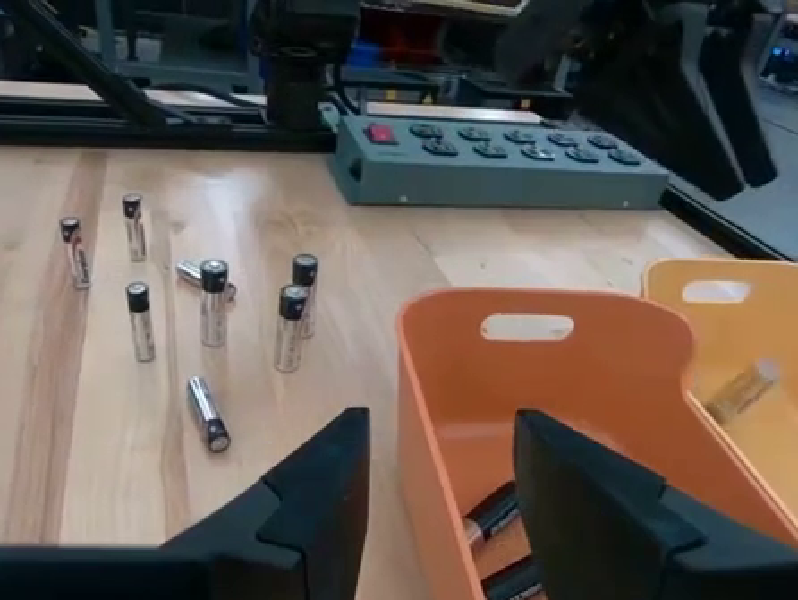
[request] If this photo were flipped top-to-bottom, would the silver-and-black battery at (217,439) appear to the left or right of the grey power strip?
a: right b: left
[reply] b
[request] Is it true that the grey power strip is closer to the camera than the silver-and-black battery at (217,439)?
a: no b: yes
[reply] a
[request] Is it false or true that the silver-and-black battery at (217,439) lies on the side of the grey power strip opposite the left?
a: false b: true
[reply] a
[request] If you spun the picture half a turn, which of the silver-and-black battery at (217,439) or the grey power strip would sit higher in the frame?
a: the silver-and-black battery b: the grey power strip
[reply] a
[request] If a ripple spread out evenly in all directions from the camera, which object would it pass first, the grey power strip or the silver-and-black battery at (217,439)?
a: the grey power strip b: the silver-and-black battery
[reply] b
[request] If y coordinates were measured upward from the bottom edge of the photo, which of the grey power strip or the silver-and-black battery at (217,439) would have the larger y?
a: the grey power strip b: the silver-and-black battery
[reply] a
